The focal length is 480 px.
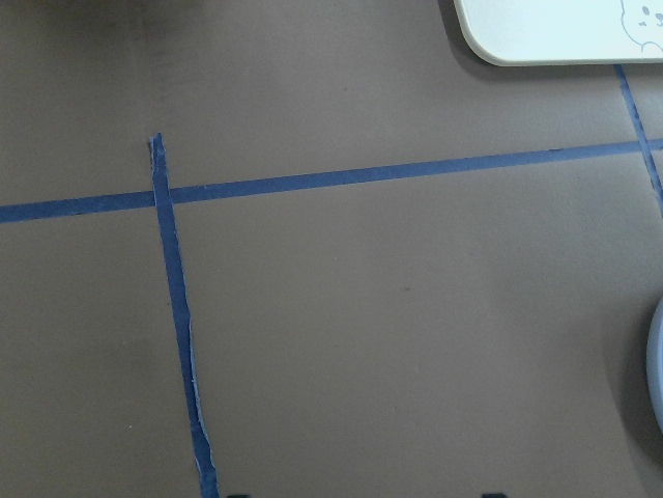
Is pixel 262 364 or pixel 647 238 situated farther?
pixel 647 238

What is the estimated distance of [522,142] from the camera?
0.380 m

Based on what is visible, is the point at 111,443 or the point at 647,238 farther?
the point at 647,238

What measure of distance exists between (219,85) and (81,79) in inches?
3.24

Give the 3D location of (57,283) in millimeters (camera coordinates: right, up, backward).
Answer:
(-152, -18, -267)

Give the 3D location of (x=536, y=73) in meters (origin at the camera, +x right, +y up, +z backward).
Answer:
(0.169, 0.148, -0.399)

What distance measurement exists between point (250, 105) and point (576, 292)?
0.904 feet

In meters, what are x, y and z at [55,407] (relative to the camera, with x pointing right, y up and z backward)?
(-0.147, -0.082, -0.255)

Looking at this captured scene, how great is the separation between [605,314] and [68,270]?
0.373 meters

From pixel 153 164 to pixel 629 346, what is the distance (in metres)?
0.367

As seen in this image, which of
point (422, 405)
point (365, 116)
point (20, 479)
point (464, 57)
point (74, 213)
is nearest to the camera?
point (20, 479)

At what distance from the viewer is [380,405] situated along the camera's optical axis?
0.997 feet

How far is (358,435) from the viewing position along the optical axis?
29.6 centimetres

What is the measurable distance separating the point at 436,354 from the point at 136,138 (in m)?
0.236

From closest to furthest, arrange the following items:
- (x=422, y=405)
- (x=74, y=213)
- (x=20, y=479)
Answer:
(x=20, y=479), (x=74, y=213), (x=422, y=405)

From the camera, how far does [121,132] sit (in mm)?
293

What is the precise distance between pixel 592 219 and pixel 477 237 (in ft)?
0.359

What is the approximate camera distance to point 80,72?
29.3 cm

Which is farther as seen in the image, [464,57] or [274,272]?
[464,57]

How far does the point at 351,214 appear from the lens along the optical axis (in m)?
0.325

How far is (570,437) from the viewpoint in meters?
0.337

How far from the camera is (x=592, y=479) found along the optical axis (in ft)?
1.100

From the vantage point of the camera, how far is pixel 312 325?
0.302 meters
